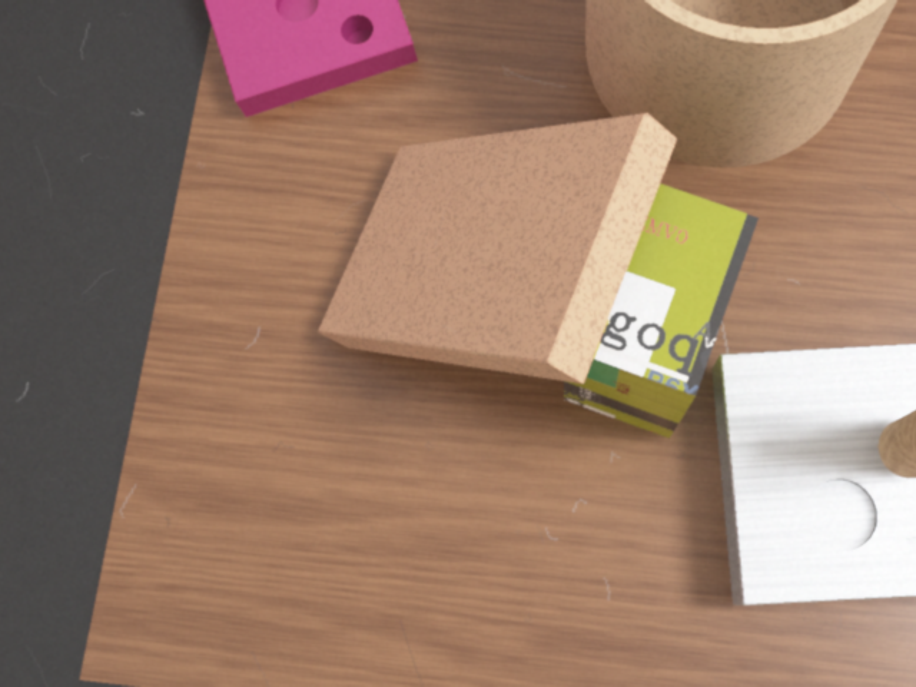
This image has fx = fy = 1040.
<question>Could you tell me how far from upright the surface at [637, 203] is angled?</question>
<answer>45 degrees.</answer>
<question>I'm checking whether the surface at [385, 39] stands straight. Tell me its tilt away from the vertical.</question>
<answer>90 degrees.</answer>
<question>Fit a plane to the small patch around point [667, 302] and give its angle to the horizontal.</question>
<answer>0 degrees.</answer>
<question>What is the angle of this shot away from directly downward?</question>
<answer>15 degrees.</answer>
